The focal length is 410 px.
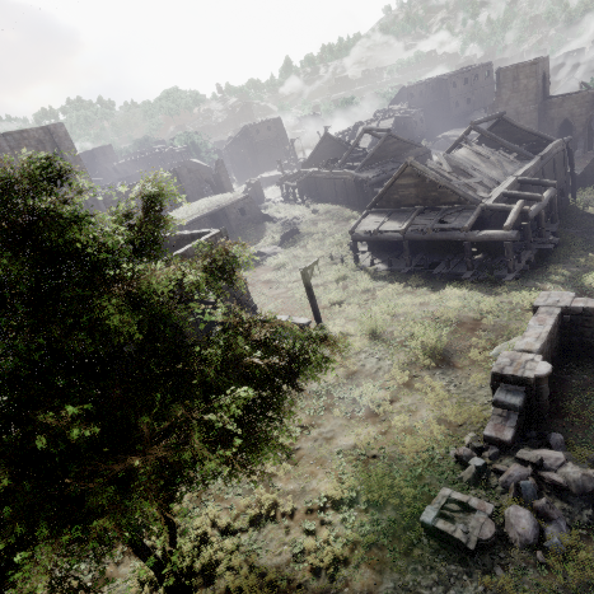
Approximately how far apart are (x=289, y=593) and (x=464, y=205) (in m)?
22.7

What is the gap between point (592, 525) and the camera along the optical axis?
9.01m

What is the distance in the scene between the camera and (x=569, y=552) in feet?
28.3

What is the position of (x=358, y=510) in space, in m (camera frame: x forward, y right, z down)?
(10.96, 1.74, 6.01)

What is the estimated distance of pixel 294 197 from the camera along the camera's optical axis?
1996 inches

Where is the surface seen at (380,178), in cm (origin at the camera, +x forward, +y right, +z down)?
(3862, 811, -1108)

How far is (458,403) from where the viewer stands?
14002mm

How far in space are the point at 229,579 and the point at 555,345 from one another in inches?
533

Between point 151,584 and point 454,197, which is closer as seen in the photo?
point 151,584

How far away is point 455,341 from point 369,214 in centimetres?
1506

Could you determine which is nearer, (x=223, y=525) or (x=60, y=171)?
(x=60, y=171)

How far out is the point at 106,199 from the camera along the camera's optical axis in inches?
1531

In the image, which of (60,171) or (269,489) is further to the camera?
(269,489)

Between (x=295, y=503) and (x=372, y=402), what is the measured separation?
5004 millimetres

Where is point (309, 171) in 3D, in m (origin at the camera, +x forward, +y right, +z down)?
(49.20, 1.77, -14.75)

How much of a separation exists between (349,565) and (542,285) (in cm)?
1765

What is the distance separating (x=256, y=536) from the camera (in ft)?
36.0

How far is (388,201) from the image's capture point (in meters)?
28.9

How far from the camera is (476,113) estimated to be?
6275 centimetres

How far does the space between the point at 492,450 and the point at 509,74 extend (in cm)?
5205

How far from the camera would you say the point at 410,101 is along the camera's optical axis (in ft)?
217

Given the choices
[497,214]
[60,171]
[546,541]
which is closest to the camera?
[60,171]

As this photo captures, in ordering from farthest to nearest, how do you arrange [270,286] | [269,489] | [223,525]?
[270,286] > [269,489] > [223,525]
